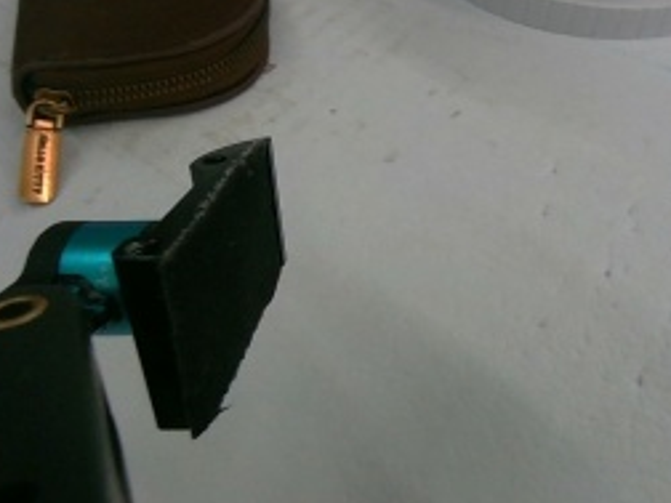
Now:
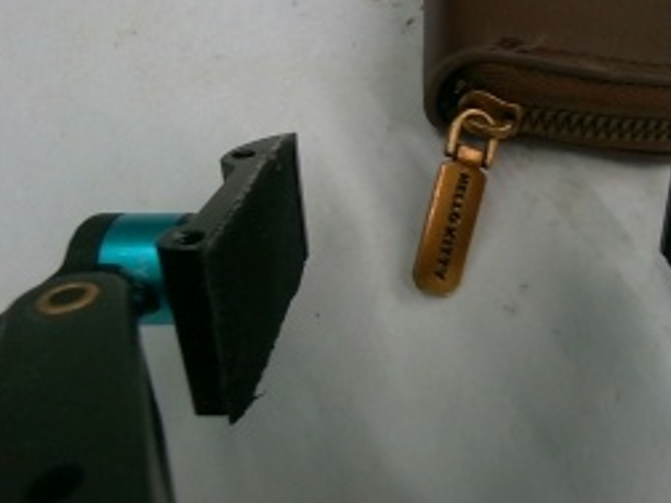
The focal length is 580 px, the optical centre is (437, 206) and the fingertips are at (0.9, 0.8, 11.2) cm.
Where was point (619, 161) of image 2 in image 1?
[161, 115]
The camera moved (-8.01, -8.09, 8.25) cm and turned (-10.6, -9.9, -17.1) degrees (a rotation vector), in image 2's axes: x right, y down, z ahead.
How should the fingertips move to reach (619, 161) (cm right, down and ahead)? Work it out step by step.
Same point in image 1: (161, 115)
Lens distortion: small
Corrected for the turn = (161, 115) rotated by (10.6, 9.9, 17.1) degrees = (316, -53)
Shift in x = 316 - 619 = -303 px
Pixels from centre = 316 - 437 = -121 px
Depth = (focal length * move right - pixels from centre * move ahead) / shift = (580 * (-8.01) - (-121) * 8.25) / (-303) = (-4645.8 - (-998.25)) / (-303) = -3647.55 / (-303) = 12.0 cm
Right of the camera = (x - centre x) * depth / focal length = (619 - 437) * 12.0 / 580 = 3.8 cm
Down from the camera = (y - centre y) * depth / focal length = (161 - 206) * 12.0 / 580 = -0.9 cm
From the fingertips = (right, down, depth) - fingertips = (3.8, -0.9, 12.0) - (0.9, 0.8, 11.2) = (2.9, -1.7, 0.8) cm
If I closed now, would that point be between the fingertips? maybe
